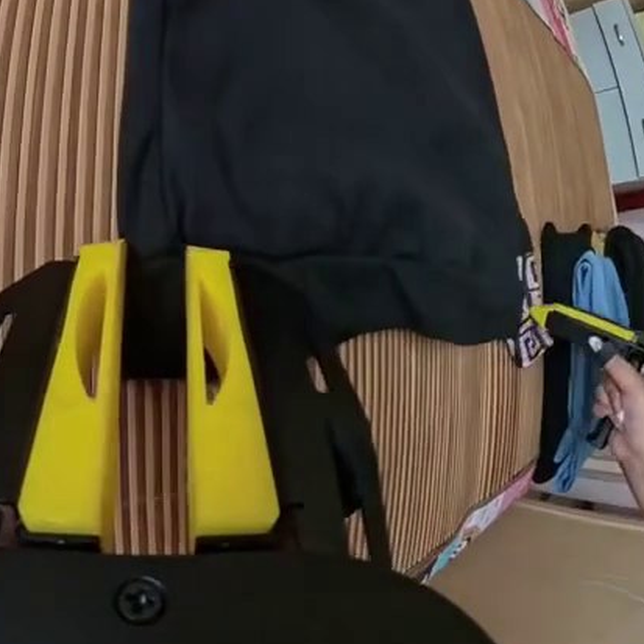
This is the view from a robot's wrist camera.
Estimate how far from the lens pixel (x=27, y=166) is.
The camera is separated from pixel (x=27, y=166) by 135 mm.
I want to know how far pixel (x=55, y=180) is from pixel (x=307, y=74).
The vector from pixel (x=55, y=180) to pixel (x=307, y=74) has a length of 167 mm.
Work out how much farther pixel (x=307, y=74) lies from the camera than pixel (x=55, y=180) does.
Pixel (x=307, y=74) sits deeper in the scene than pixel (x=55, y=180), by 97 mm.
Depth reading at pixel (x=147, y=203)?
The distance between the lens and pixel (x=147, y=203) is 170 mm.
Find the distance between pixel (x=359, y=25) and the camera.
Pixel (x=359, y=25) has a depth from the camera of 275 mm.
